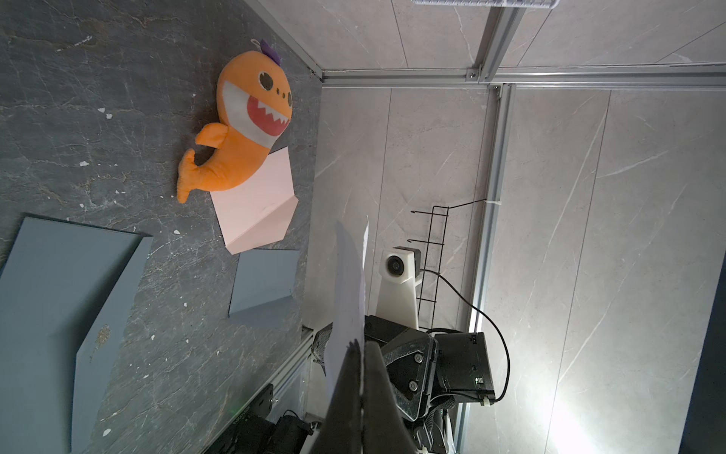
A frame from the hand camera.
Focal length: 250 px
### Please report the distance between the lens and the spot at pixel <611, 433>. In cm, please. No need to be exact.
around 61 cm

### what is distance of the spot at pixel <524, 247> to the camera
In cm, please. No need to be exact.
around 64 cm

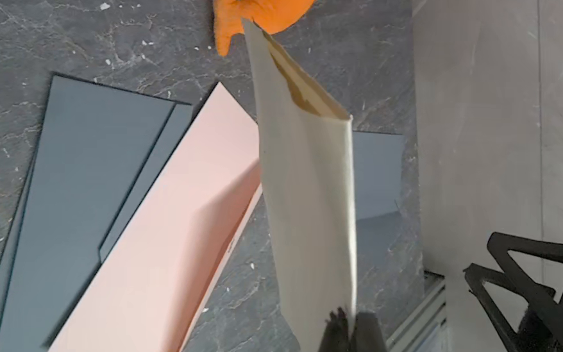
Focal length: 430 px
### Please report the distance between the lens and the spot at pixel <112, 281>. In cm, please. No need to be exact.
around 36 cm

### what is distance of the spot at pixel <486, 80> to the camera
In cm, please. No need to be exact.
around 67 cm

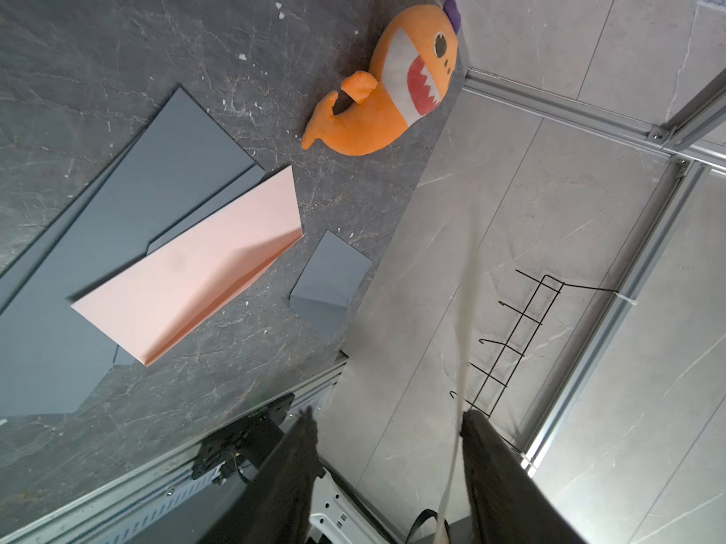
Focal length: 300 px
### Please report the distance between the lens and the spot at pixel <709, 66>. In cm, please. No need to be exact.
around 37 cm

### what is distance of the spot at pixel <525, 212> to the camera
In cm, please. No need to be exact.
around 66 cm

